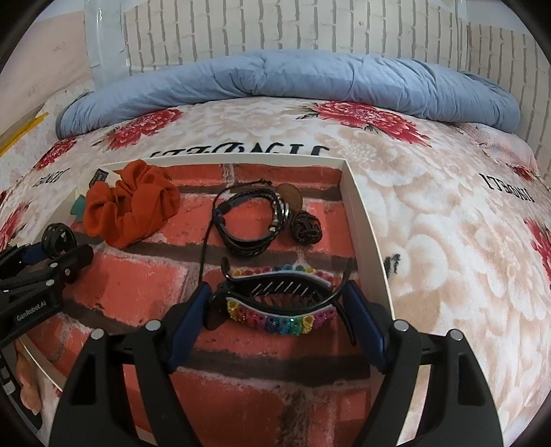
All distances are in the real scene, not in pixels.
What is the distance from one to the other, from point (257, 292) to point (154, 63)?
4.036 ft

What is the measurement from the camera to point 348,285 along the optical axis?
0.330 feet

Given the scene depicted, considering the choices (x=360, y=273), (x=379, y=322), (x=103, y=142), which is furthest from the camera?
(x=103, y=142)

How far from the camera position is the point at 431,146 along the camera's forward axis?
310 millimetres

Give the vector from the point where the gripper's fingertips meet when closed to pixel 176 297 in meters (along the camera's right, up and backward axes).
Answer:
(-0.070, -0.013, 0.000)

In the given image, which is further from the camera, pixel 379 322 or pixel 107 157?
pixel 107 157

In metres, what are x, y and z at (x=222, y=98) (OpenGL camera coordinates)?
(-0.156, 0.370, -0.523)

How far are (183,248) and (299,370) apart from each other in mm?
125

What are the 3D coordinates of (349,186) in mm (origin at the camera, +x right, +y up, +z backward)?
(66, 36, -183)

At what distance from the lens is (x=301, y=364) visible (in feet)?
0.333

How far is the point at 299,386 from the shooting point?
92mm

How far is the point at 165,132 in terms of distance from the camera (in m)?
0.367

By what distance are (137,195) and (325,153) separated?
0.232m

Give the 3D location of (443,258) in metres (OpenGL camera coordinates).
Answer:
(0.147, -0.029, -0.143)

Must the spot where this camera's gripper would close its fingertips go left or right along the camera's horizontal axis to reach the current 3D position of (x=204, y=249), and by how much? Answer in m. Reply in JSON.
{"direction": "left", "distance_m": 0.057}

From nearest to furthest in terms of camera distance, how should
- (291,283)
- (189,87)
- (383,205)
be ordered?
(291,283), (383,205), (189,87)

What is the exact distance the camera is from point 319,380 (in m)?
0.094

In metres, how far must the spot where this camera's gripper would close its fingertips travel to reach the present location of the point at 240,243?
0.043

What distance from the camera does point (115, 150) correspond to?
0.336 m

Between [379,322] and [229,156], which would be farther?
[229,156]

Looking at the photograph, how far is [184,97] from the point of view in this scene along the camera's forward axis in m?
0.504

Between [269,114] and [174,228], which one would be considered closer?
[174,228]

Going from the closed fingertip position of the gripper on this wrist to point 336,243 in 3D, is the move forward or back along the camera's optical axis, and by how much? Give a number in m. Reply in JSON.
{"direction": "forward", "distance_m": 0.034}

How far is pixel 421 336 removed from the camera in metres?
0.058

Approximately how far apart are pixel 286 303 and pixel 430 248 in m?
0.140

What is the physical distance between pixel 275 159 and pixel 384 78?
514 millimetres

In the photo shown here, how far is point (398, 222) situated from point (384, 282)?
0.325ft
